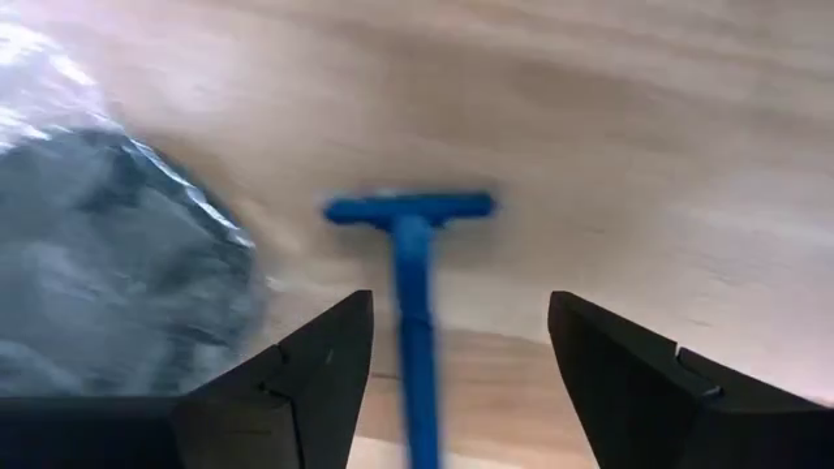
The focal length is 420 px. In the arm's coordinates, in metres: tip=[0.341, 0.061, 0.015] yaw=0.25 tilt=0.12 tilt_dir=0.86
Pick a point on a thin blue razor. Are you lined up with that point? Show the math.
Thin blue razor: at (415, 266)
Spot straight below the gripper: (454, 301)
Error right in the picture ≈ -0.011 m
Error up in the picture ≈ 0.012 m
Picture right, in the arm's axes = (cos(yaw), sin(yaw)) = (cos(0.25), sin(0.25)) = (0.969, 0.247)
Picture up, in the arm's axes = (-sin(yaw), cos(yaw)) = (-0.247, 0.969)
Move = error right × picture right + error up × picture up = -0.011 × (0.969, 0.247) + 0.012 × (-0.247, 0.969) = (-0.014, 0.009) m
New position = tip + move = (0.341, 0.061) + (-0.014, 0.009) = (0.327, 0.070) m
Length of the move = √((-0.014)² + 0.009²) = 0.017 m
Lined up (within 0.02 m)? 0.017 < 0.02, so yes
